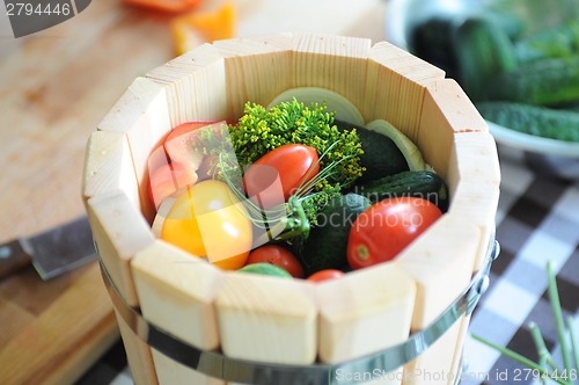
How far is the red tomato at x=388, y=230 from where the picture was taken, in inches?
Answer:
About 26.2 in.
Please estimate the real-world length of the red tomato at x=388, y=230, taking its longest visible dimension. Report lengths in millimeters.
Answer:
Around 60 mm, longest side.
